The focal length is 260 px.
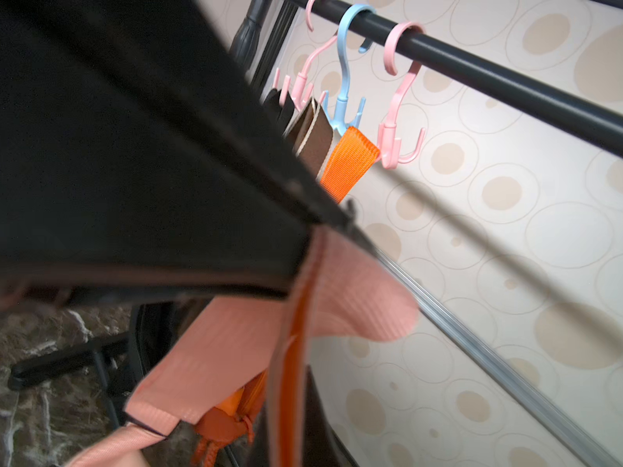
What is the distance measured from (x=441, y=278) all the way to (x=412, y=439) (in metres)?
0.367

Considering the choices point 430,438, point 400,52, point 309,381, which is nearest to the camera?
point 309,381

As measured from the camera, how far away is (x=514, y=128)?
49.5 cm

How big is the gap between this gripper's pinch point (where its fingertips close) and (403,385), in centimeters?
64.4

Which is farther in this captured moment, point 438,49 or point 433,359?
point 433,359

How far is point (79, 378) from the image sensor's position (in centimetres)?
46.0

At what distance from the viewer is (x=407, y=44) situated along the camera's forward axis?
0.230 meters

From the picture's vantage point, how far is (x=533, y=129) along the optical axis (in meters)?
0.483

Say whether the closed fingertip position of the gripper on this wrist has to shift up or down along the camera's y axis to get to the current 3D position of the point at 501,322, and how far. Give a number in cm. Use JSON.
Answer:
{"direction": "down", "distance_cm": 10.7}

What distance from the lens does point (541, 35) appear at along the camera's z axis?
470 millimetres

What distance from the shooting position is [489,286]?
0.530 m

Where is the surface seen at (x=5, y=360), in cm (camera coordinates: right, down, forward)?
(-53.5, 20.7, 41.6)

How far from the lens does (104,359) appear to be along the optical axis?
1.589 feet

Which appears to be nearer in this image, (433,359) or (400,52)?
(400,52)

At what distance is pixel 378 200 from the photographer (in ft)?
2.058

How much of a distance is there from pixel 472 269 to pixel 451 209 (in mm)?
118

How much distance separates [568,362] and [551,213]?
0.241 meters

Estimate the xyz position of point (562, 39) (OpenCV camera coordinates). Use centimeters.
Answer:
(40.8, -29.6, 45.8)

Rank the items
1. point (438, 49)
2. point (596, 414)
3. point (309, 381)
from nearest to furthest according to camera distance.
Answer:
point (309, 381)
point (438, 49)
point (596, 414)

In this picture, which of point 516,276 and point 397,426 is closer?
point 516,276

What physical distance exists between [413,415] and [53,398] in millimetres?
723

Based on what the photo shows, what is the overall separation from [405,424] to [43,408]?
0.722m

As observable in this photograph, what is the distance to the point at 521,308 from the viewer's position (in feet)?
1.667

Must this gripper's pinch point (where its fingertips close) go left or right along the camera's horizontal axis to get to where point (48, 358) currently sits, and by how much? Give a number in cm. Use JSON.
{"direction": "left", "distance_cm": 45.8}

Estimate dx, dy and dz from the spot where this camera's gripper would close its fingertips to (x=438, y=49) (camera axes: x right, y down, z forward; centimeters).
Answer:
(10.8, -18.9, 12.3)

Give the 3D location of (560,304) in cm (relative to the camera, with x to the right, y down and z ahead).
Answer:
(42.4, 11.4, 48.0)

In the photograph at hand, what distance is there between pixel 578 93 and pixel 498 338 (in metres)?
0.412
